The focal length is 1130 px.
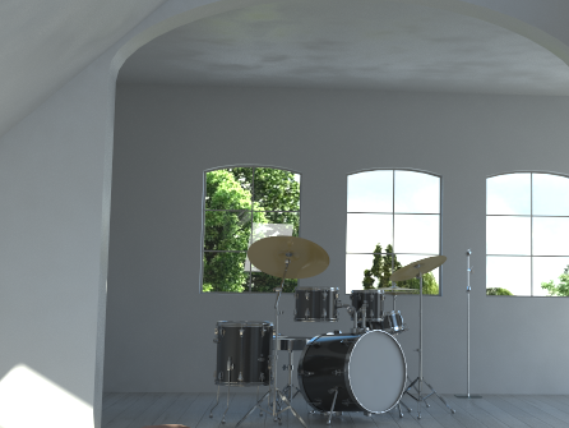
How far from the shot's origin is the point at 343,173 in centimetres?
1108

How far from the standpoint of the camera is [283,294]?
11098 mm

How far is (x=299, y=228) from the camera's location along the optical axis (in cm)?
1114

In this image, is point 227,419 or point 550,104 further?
point 550,104

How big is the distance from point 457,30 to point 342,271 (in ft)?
11.0

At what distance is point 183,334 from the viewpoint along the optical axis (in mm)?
10995

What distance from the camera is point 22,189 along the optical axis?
5.90 meters

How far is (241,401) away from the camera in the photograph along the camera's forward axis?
10.1 meters

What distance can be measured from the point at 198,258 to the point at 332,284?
1.31m

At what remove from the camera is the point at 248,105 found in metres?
11.1

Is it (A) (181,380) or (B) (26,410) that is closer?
(B) (26,410)

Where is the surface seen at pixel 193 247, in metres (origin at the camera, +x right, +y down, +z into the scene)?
(-0.87, 0.31, 11.04)

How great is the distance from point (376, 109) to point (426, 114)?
0.50 metres

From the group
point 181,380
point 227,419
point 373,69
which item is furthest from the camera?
point 181,380

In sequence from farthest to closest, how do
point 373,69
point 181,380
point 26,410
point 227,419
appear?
point 181,380, point 373,69, point 227,419, point 26,410

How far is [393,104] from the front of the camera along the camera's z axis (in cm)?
1111

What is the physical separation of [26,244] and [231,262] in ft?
17.5

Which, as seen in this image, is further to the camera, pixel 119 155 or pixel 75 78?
pixel 119 155

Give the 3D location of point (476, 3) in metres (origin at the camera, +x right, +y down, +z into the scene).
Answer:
(1.03, -1.13, 5.95)

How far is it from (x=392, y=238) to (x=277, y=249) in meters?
2.85

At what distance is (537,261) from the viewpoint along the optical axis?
36.5 ft

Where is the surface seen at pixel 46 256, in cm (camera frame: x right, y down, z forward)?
(-120, 21, 588)

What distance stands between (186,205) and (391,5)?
13.1 feet
